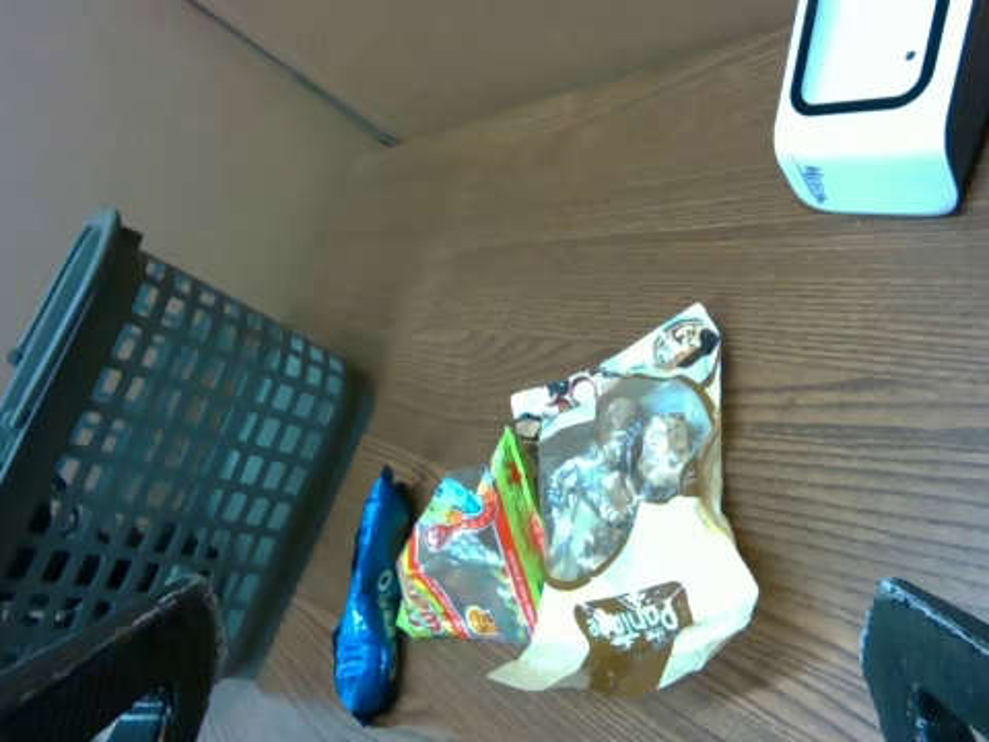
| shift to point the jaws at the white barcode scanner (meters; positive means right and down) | [0.168, -0.073] |
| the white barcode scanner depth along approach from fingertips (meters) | 0.276 |
